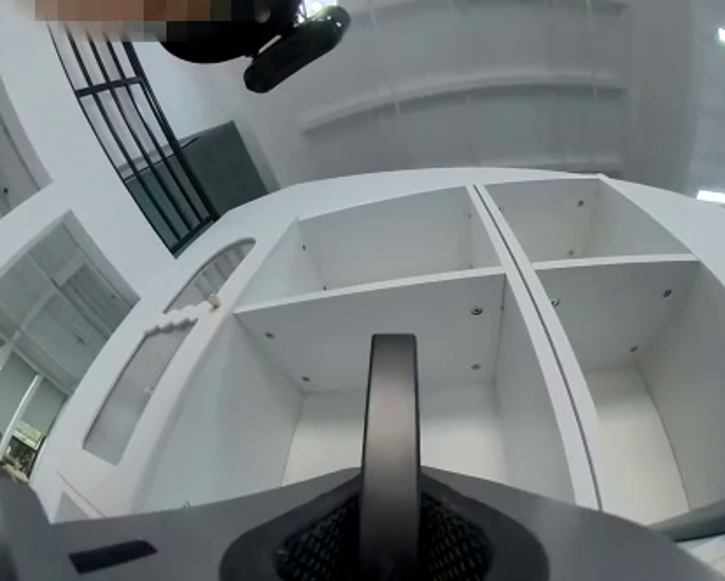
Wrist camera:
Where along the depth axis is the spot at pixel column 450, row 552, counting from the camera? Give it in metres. 0.050
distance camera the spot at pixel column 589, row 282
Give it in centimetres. 26.0
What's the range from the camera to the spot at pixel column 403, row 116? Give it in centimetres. 306.2
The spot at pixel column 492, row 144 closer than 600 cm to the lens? Yes
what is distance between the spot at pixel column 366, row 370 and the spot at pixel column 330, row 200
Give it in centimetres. 149.7
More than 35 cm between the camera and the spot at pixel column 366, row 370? Yes
